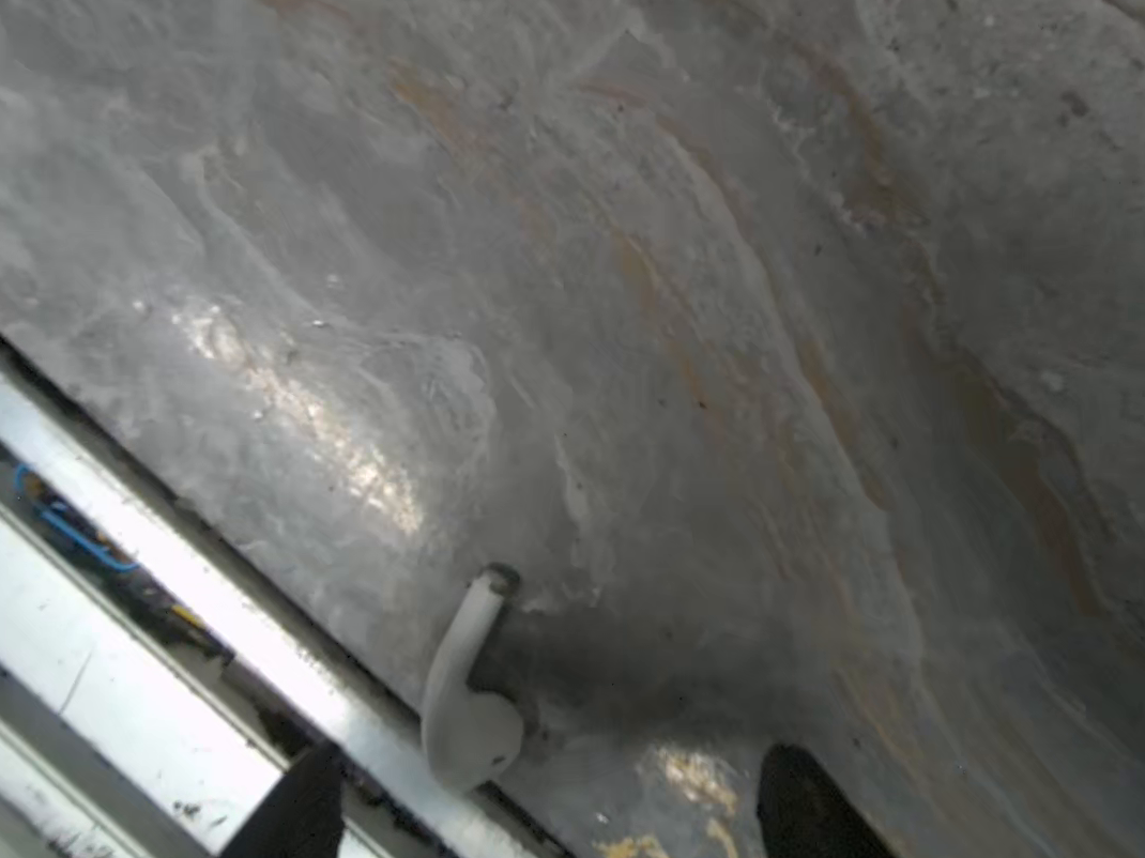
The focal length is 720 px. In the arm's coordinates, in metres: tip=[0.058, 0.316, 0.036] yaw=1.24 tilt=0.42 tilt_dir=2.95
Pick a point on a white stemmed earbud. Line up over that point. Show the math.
White stemmed earbud: pixel (471, 729)
Going straight down, the gripper lands at: (555, 684)
Error right in the image ≈ -0.014 m
Error up in the image ≈ -0.004 m
Image right, in the arm's axes = (cos(yaw), sin(yaw)) = (cos(1.24), sin(1.24)) = (0.325, 0.946)
Image up, in the arm's axes = (-sin(yaw), cos(yaw)) = (-0.946, 0.325)
Move = error right × image right + error up × image up = -0.014 × (0.325, 0.946) + (-0.004) × (-0.946, 0.325) = (-0.001, -0.015) m
New position = tip + move = (0.058, 0.316) + (-0.001, -0.015) = (0.057, 0.301) m
Distance to move = √((-0.001)² + (-0.015)²) = 0.015 m
Lined up before the move (within 0.02 m)? 0.015 < 0.02, so yes
